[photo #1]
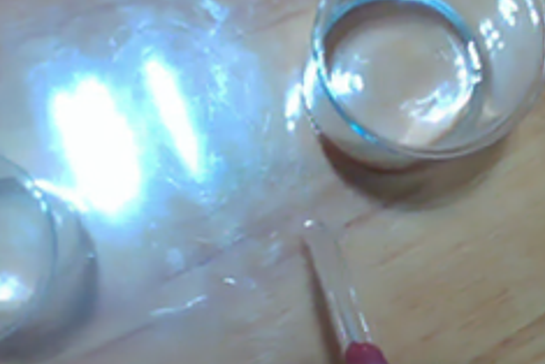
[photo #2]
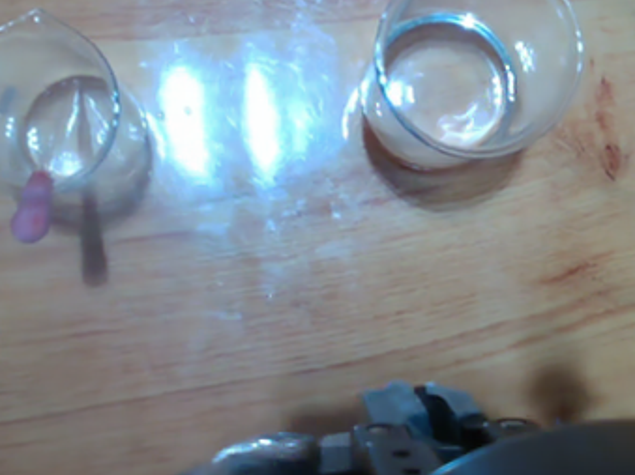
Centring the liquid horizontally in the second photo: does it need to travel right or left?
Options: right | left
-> right
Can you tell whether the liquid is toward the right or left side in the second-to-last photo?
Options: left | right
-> right
